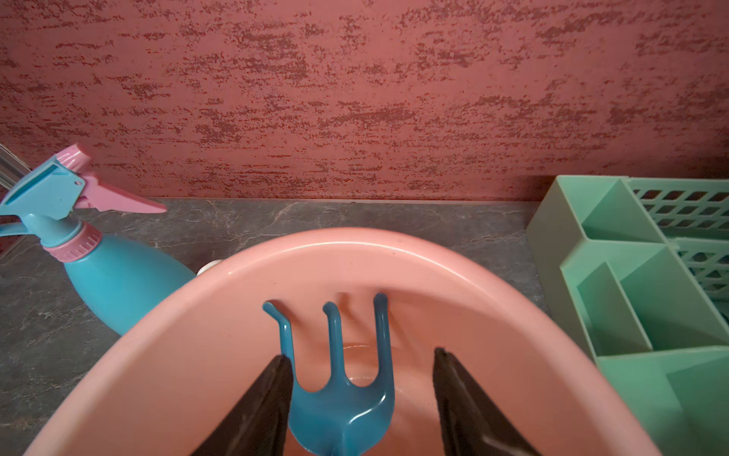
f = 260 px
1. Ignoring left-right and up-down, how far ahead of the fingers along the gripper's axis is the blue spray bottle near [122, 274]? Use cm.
11.9cm
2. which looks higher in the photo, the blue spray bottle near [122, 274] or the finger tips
the blue spray bottle near [122, 274]
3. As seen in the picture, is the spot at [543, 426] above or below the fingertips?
below
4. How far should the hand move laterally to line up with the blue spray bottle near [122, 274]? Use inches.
8.3in to the left
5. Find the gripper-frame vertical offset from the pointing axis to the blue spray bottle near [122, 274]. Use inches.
2.0in down
